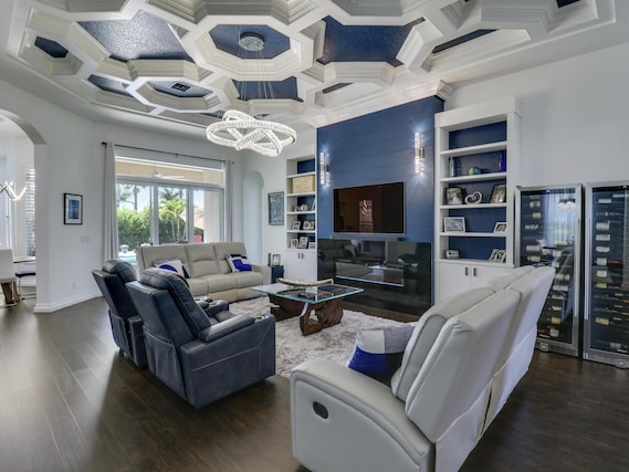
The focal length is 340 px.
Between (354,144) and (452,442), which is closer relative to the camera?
(452,442)

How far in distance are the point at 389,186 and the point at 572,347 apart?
3.06 metres

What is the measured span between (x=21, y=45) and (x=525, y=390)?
591 centimetres

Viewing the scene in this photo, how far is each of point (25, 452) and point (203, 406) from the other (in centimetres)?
102

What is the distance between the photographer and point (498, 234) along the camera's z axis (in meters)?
4.33

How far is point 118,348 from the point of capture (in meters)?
3.61

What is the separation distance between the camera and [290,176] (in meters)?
7.04

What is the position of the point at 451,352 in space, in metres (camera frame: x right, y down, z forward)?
(0.50, 0.42, 1.24)

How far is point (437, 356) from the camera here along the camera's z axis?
128cm

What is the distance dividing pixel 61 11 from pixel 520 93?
5.06 m

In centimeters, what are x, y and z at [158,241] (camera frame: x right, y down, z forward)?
(-339, 12, 724)

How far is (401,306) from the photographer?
5.23 meters

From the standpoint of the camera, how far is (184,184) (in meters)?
7.62

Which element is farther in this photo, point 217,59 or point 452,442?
point 217,59

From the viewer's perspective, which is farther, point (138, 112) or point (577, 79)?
point (138, 112)

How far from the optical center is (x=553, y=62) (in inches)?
161

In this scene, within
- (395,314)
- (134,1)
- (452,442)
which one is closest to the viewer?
(452,442)

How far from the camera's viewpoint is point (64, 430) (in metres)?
2.16

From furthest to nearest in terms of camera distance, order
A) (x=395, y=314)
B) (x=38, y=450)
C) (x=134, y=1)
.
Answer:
(x=395, y=314) → (x=134, y=1) → (x=38, y=450)

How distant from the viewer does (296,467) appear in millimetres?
1861

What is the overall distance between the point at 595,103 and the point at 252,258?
283 inches

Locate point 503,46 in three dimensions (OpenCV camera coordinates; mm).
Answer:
(2113, -2117, 3818)

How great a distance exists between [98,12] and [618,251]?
537 centimetres
